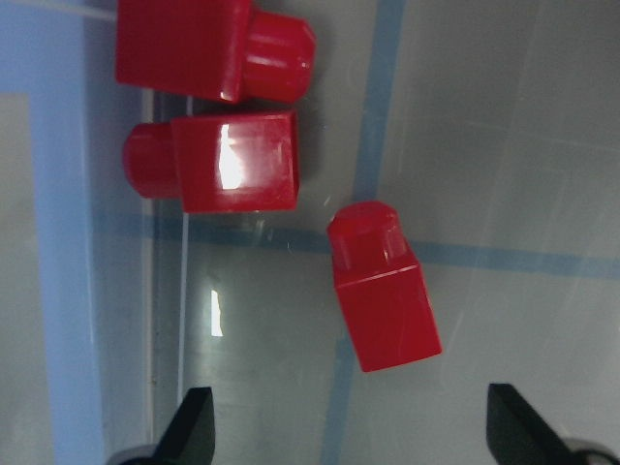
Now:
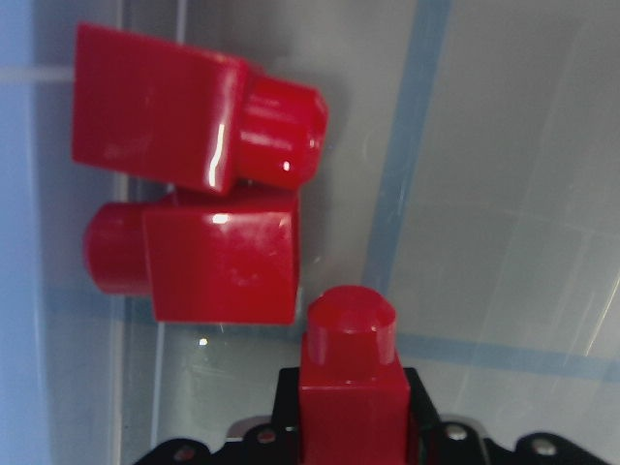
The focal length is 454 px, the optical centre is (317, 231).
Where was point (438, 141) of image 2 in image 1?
[409, 65]
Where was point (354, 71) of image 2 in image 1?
[336, 6]
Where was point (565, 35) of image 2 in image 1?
out of view
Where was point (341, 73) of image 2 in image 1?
[326, 8]
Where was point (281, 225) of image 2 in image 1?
[282, 119]
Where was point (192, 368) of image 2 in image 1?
[212, 276]
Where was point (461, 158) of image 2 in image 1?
[429, 78]
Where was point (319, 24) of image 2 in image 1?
out of view
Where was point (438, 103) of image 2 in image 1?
[407, 31]
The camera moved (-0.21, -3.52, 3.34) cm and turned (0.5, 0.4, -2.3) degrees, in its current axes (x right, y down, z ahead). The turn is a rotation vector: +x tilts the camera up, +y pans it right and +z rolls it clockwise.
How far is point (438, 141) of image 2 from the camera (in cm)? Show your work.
Same point in image 1: (409, 65)
Lens distortion: small
Without the rotation = (409, 65) rotated by (-0.5, -0.4, 2.3) degrees = (412, 73)
Shift in y = 73 - 141 = -68 px
Pixels from centre = 73 - 231 = -158 px
Depth = (focal length * move down - pixels from centre * move ahead) / shift = (454 * (-3.52) - (-158) * 3.34) / (-68) = (-1598.08 - (-527.72)) / (-68) = -1070.36 / (-68) = 15.7 cm
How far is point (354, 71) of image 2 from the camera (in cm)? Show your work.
Same point in image 1: (336, 6)
Lens distortion: small
Without the rotation = (336, 6) rotated by (-0.5, -0.4, 2.3) degrees = (342, 12)
Shift in y = 12 - 71 = -59 px
Pixels from centre = 12 - 231 = -219 px
Depth = (focal length * move down - pixels from centre * move ahead) / shift = (454 * (-3.52) - (-219) * 3.34) / (-59) = (-1598.08 - (-731.46)) / (-59) = -866.62 / (-59) = 14.7 cm
